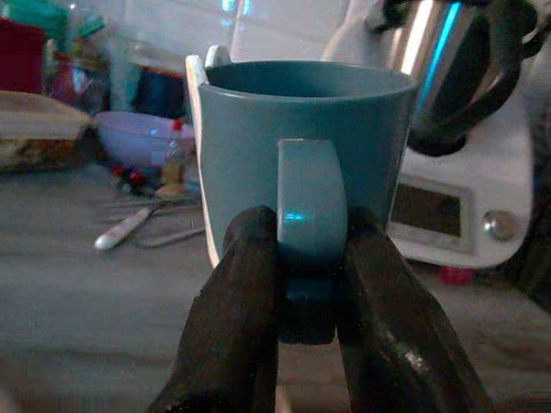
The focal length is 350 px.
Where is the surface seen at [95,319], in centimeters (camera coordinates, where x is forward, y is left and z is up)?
(22.1, 11.4, -7.4)

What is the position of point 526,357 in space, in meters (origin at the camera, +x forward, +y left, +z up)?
(0.273, -0.197, -0.122)

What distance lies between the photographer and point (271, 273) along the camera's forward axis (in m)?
0.07

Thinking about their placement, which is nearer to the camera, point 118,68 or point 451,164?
point 451,164

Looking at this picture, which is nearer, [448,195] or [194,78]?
[194,78]

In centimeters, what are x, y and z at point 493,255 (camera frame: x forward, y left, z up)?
(37.6, -23.6, -5.7)

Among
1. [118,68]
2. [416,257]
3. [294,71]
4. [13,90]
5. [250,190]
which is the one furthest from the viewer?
[118,68]

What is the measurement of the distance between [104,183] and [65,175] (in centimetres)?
4.7

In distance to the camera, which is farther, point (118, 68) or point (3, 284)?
point (118, 68)

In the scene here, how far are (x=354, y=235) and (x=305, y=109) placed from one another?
0.04 m

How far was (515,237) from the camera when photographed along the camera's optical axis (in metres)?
0.39

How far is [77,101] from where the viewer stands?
553 millimetres

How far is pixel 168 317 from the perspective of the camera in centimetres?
23.5

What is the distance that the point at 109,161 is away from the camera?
45.1cm

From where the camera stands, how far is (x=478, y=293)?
348mm

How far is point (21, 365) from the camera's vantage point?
0.18 m

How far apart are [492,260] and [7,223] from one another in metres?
0.47

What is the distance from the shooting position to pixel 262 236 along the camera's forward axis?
7.7cm

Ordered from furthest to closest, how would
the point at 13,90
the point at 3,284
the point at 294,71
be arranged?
the point at 13,90, the point at 3,284, the point at 294,71

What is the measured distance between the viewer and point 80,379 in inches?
7.13

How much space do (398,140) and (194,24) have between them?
624mm

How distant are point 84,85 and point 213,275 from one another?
0.60 metres

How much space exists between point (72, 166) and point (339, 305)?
16.70 inches
